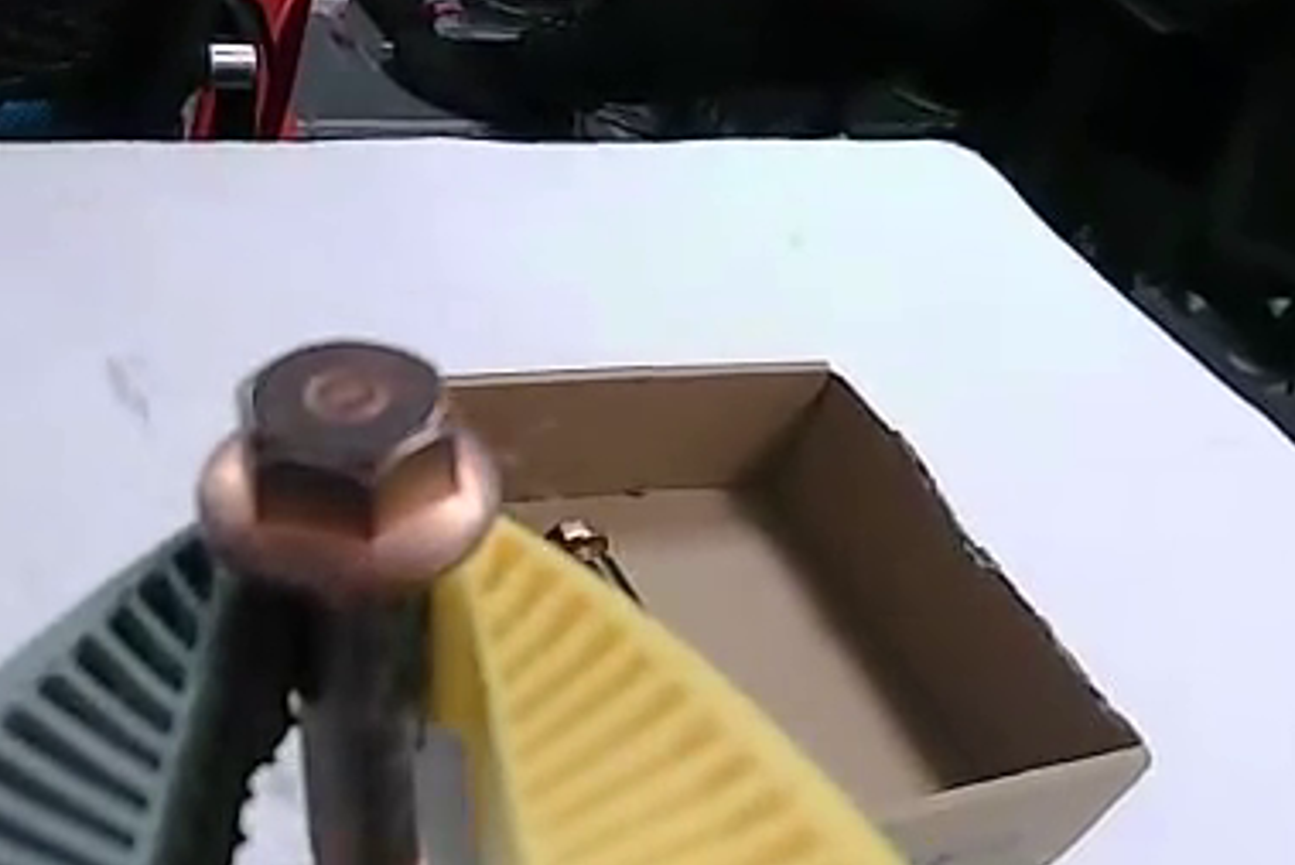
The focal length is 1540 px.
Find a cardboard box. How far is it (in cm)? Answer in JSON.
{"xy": [780, 528], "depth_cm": 48.8}
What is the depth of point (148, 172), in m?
0.53
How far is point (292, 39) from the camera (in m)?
1.57
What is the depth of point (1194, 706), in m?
0.49
